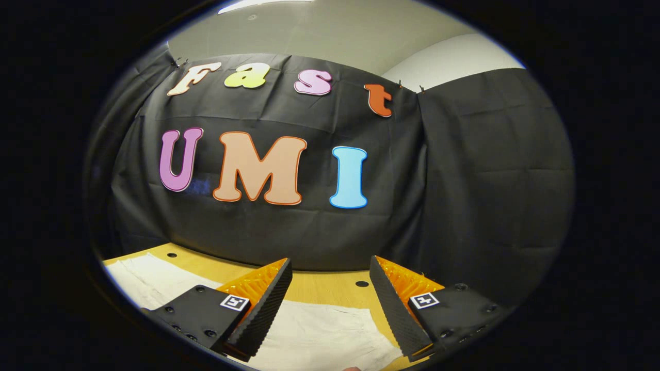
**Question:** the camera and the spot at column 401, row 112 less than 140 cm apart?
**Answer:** Yes.

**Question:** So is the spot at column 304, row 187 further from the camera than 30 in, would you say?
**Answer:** No.

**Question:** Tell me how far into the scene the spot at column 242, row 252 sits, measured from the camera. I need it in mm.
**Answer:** 552 mm.

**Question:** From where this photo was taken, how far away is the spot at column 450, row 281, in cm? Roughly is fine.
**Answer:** 51 cm.

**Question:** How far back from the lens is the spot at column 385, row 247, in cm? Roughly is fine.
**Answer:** 71 cm.

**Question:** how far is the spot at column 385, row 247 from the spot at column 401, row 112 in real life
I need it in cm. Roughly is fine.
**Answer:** 83 cm.

